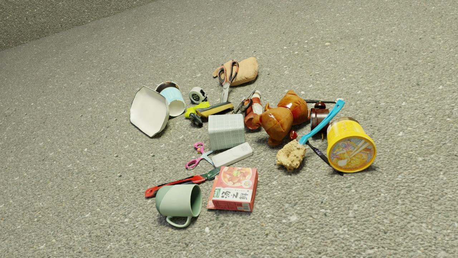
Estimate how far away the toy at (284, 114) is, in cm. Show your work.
Edge pixels: (266, 132), (305, 101)
Physical size across the view ≈ 15.6 cm
Apparent size = sqrt((305 - 266)^2 + (132 - 101)^2) = 50 px
Focal length ≈ 330 px
Distance = focal length * physical size / apparent size = 330 * 15.6 / 50 = 103.0 cm
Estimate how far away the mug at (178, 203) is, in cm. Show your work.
Edge pixels: (155, 205), (201, 205)
Physical size across the view ≈ 12.4 cm
Apparent size = 201 - 155 = 46 px
Distance = focal length * physical size / apparent size = 330 * 12.4 / 46 = 89.0 cm
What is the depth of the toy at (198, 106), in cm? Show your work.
Edge pixels: (184, 115), (208, 101)
Physical size across the view ≈ 10.7 cm
Apparent size = sqrt((208 - 184)^2 + (115 - 101)^2) = 28 px
Distance = focal length * physical size / apparent size = 330 * 10.7 / 28 = 126.1 cm
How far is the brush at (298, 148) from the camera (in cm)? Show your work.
Edge pixels: (276, 163), (344, 103)
Physical size across the view ≈ 25.2 cm
Apparent size = sqrt((344 - 276)^2 + (163 - 103)^2) = 91 px
Distance = focal length * physical size / apparent size = 330 * 25.2 / 91 = 91.4 cm
